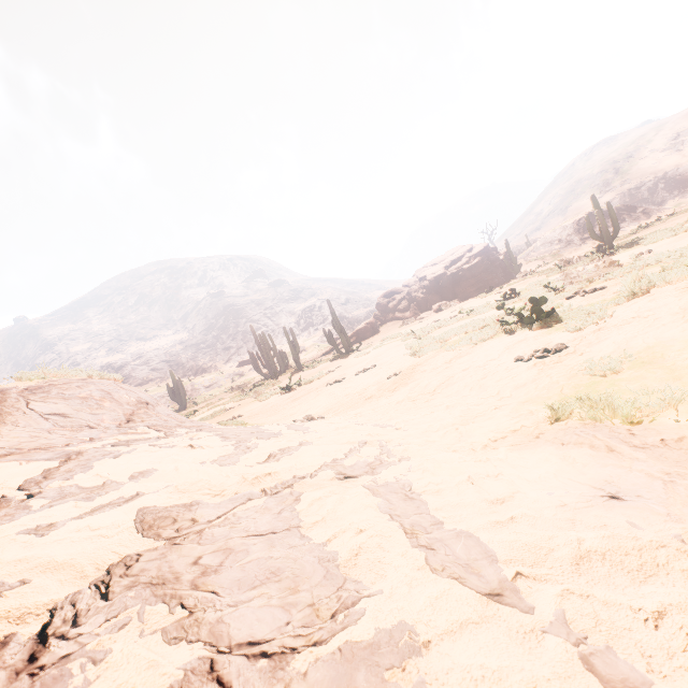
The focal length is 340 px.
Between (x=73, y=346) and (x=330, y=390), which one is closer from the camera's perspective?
(x=330, y=390)

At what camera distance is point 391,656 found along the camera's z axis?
79 cm

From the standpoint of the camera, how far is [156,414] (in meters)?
4.52

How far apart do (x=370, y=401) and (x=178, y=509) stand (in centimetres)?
516

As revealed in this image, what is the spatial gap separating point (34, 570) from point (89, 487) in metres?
0.72

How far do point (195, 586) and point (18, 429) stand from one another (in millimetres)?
3187

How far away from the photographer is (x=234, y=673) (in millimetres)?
747

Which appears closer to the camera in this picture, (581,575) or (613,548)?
(581,575)

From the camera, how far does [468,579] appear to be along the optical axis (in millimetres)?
1055

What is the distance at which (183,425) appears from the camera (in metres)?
4.43

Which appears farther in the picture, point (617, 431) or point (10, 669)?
point (617, 431)

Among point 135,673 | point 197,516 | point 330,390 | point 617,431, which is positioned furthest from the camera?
point 330,390

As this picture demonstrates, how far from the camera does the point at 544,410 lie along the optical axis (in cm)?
318

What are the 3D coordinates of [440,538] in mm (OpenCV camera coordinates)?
(363, 732, 1298)

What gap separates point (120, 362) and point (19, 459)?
2962 inches

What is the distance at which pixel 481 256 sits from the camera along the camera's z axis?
3045 centimetres

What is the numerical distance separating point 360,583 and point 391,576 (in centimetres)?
11

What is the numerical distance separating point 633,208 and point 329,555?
47.1 m

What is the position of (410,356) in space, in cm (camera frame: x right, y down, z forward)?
(200, 37, 1042)

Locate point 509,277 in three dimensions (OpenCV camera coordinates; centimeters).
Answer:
(1577, -632, 3288)

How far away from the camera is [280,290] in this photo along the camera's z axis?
259ft

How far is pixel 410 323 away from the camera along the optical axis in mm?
26812

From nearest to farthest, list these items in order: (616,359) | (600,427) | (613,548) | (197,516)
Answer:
1. (613,548)
2. (197,516)
3. (600,427)
4. (616,359)
